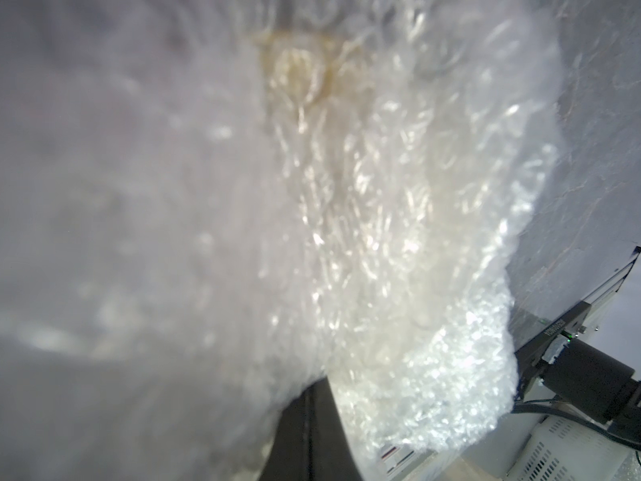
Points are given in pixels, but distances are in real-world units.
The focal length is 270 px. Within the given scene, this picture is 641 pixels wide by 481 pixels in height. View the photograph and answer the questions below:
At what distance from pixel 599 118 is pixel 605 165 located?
61 millimetres

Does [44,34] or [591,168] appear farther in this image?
[591,168]

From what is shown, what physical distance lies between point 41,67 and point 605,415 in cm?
44.5

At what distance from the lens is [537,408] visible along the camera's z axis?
0.35 m

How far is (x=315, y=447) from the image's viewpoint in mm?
65

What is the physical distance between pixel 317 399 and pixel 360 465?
60 millimetres

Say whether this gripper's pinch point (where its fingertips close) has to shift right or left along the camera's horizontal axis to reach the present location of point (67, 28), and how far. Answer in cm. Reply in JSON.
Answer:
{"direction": "left", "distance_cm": 3.4}

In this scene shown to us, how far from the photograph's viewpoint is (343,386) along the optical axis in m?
0.10

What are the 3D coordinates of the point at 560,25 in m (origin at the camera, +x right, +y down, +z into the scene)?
(0.094, -0.079, 0.113)

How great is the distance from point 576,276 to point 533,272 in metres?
0.14

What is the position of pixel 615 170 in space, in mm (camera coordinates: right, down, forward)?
(232, -52, 231)

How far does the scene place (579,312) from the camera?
340 mm

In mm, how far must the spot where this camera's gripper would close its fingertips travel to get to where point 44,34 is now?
105

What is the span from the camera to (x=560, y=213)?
19.9cm

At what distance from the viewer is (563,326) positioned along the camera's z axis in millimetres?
316

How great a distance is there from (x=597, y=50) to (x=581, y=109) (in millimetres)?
25

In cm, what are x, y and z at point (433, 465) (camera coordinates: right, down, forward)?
(11.2, 21.2, 28.4)

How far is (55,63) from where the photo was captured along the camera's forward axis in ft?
0.14

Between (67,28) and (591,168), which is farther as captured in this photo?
(591,168)

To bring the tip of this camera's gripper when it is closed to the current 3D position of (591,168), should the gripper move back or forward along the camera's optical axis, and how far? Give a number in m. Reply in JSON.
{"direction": "forward", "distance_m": 0.101}

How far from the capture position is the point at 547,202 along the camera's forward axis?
0.18m

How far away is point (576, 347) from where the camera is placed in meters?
0.30

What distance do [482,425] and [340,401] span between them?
81mm
